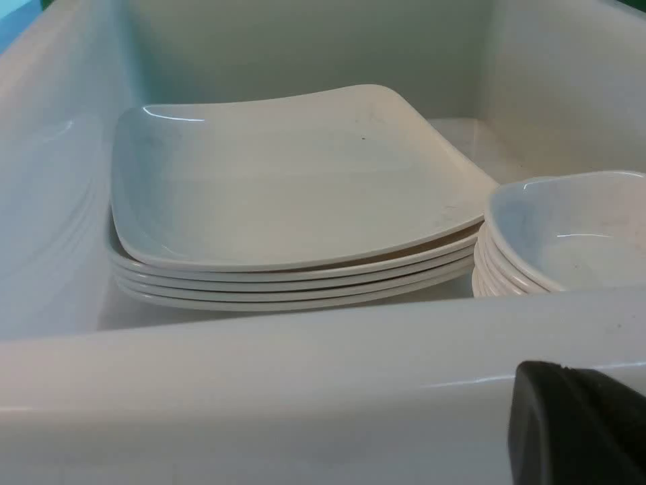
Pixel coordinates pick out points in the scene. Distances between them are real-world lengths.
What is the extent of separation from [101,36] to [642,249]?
380mm

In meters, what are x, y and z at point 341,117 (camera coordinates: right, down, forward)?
(0.015, -0.099, 0.482)

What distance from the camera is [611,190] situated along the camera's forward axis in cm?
32.7

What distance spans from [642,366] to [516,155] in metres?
0.428

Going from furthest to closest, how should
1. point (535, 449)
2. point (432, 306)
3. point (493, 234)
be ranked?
1. point (493, 234)
2. point (432, 306)
3. point (535, 449)

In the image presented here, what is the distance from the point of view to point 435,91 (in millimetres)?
570

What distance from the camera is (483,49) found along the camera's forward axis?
544 mm

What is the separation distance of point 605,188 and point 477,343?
252mm

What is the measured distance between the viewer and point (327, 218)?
1.180 feet

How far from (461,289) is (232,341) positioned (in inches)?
10.46

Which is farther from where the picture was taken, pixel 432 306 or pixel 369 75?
pixel 369 75

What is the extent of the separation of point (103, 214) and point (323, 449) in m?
0.311

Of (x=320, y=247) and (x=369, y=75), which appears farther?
(x=369, y=75)

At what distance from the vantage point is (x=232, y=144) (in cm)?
46.1

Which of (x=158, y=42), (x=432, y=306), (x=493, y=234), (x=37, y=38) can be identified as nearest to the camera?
(x=432, y=306)

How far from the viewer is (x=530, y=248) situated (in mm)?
293

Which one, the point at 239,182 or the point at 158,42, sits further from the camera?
the point at 158,42

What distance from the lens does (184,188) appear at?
1.314 ft

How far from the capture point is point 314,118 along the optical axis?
1.605ft

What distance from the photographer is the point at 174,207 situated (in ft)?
1.246

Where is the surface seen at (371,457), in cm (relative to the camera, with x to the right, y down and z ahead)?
(0.9, 3.9, 11.1)

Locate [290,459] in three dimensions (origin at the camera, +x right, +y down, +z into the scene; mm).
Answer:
(-6, 39, 110)
